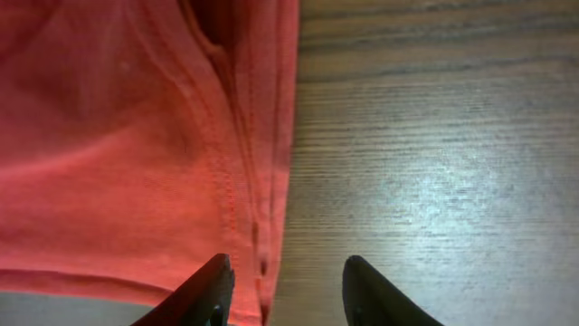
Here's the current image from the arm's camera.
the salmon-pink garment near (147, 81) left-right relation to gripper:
left
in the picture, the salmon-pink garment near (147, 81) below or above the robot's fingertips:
above
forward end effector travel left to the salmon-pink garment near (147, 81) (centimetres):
4
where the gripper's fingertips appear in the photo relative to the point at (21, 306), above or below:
above
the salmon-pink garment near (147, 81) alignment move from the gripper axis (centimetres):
5 left; 5 up
